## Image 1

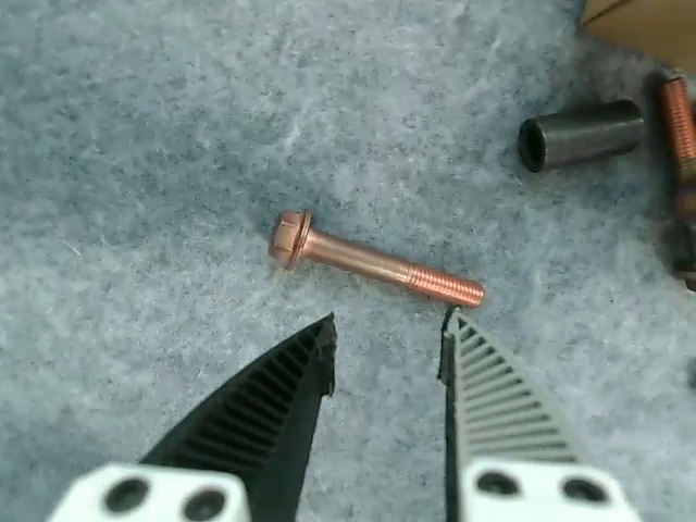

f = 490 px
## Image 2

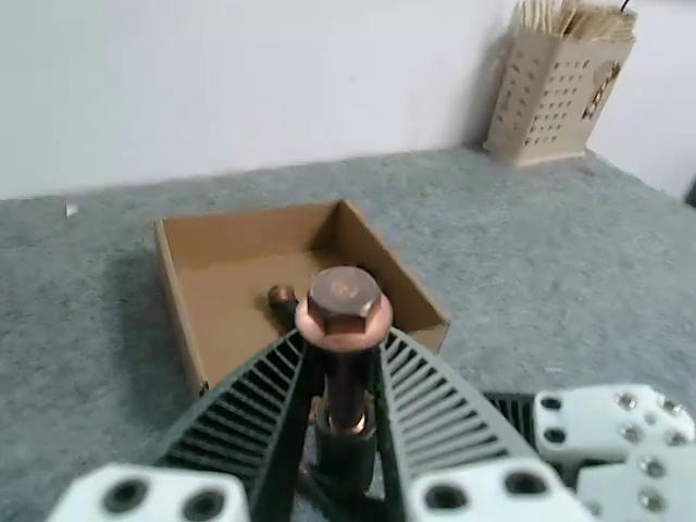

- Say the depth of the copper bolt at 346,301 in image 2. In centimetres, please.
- 11.3cm
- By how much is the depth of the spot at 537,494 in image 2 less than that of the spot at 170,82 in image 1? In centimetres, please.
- 8.4cm
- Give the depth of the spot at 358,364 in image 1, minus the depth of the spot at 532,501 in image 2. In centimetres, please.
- 10.4cm
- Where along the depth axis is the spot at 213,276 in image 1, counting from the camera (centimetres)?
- 16.5cm
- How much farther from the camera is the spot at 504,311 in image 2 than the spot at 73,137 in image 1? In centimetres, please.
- 25.6cm
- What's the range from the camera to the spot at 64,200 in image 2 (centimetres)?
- 44.3cm
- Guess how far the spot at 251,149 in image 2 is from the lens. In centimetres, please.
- 53.1cm
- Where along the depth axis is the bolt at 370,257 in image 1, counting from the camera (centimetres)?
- 16.3cm
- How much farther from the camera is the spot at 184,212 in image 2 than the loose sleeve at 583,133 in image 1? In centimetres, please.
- 29.9cm
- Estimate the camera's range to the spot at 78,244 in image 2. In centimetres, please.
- 39.7cm
